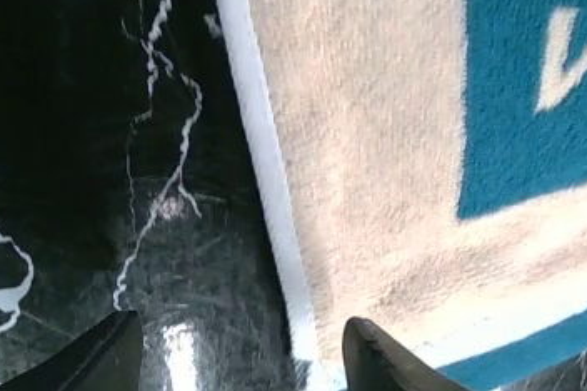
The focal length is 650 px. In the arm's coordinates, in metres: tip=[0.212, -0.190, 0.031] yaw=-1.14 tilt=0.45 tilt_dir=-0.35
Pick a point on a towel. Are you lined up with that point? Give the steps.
Towel: pixel (504, 52)
Going straight down, the gripper lands at: (213, 282)
Offset right in the picture ≈ 0.068 m
Offset up in the picture ≈ 0.056 m
Picture right, in the arm's axes = (cos(yaw), sin(yaw)) = (cos(-1.14), sin(-1.14)) = (0.418, -0.909)
Picture up, in the arm's axes = (-sin(yaw), cos(yaw)) = (0.909, 0.418)
Move = offset right × picture right + offset up × picture up = 0.068 × (0.418, -0.909) + 0.056 × (0.909, 0.418) = (0.079, -0.038) m
Goal = tip + move = (0.212, -0.190) + (0.079, -0.038) = (0.291, -0.228) m
Distance to move = √(0.079² + (-0.038)²) = 0.088 m
Lined up (within 0.02 m)? 0.088 ≥ 0.02, so no
